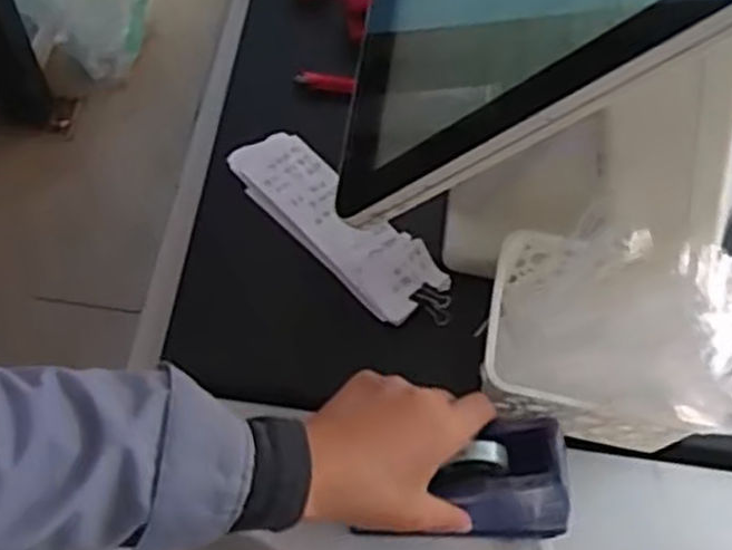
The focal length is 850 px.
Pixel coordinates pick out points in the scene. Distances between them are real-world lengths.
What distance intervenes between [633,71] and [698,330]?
0.742 feet

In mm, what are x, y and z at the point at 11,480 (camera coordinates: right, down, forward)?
(-158, 91, 379)

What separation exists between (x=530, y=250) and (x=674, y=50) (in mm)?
284

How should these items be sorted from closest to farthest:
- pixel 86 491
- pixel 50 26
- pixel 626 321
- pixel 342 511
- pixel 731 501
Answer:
pixel 86 491 < pixel 342 511 < pixel 626 321 < pixel 731 501 < pixel 50 26

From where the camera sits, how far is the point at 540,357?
0.540m

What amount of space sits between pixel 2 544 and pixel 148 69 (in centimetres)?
156.0

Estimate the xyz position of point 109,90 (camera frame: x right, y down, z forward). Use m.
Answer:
(-0.558, -0.401, 1.820)

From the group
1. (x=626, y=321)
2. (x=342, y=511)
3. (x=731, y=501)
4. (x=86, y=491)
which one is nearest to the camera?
(x=86, y=491)

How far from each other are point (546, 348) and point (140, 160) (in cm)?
145.6

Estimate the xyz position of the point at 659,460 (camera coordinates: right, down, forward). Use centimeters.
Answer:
(20.1, 12.6, 59.5)

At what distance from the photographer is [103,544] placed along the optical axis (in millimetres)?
417

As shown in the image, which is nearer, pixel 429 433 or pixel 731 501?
pixel 429 433

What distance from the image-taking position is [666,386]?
0.494 m

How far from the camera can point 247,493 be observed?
425 millimetres

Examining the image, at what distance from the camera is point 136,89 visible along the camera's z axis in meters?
1.815

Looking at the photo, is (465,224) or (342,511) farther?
(465,224)

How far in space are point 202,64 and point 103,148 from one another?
0.285 meters

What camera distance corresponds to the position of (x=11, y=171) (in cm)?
182.9

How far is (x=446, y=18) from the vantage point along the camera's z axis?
0.731 metres

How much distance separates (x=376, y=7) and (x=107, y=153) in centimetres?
124.7

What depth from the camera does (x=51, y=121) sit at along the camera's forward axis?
5.916ft

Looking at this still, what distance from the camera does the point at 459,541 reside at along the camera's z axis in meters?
0.560

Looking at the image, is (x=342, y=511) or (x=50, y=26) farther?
(x=50, y=26)
